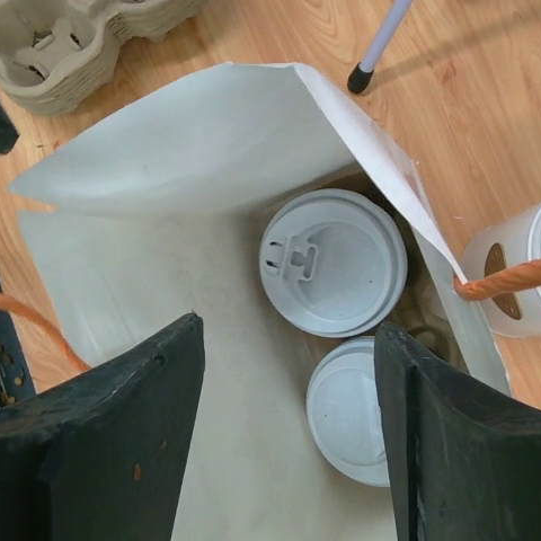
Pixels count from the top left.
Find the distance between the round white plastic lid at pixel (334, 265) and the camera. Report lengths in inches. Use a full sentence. The range from the camera to the round white plastic lid at pixel (334, 265) is 10.9 inches.
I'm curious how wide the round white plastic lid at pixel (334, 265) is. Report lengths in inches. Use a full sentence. The round white plastic lid at pixel (334, 265) has a width of 3.4 inches.
